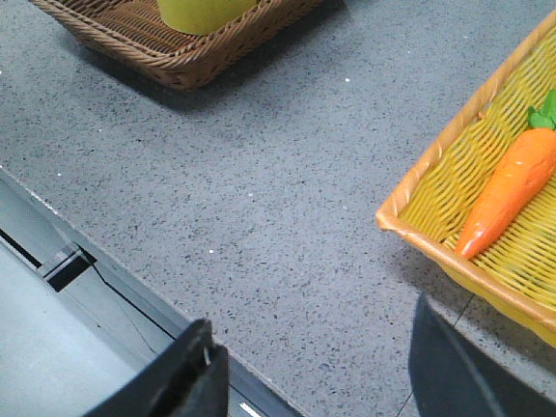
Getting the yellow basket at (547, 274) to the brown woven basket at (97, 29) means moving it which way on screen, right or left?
left
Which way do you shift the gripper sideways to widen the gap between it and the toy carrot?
left
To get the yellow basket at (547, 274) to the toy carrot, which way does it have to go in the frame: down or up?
up
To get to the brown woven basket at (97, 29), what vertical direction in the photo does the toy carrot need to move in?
up
